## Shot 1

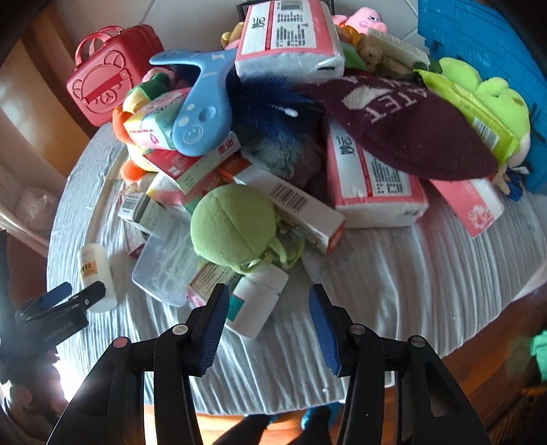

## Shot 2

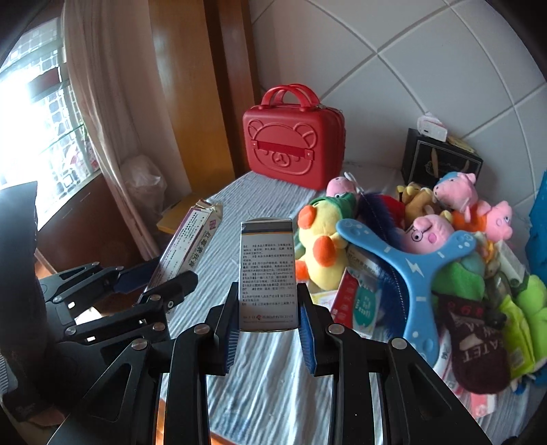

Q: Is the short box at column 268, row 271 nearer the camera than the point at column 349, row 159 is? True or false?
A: true
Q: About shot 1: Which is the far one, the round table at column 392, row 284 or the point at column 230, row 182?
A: The point at column 230, row 182, by depth.
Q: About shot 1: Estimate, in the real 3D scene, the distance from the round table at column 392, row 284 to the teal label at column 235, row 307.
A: About 13.2 cm apart.
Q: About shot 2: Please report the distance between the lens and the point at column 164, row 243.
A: About 139.6 cm.
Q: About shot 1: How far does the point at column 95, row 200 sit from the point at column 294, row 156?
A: Just about 36.4 cm.
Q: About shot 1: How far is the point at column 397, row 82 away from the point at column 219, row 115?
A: It comes to 15.0 cm.
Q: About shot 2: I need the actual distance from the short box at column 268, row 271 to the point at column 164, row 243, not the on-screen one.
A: approx 150.0 cm
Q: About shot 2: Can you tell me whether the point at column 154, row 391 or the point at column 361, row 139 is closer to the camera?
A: The point at column 154, row 391 is closer.
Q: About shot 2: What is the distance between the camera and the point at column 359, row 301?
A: I'd estimate 27.1 cm.
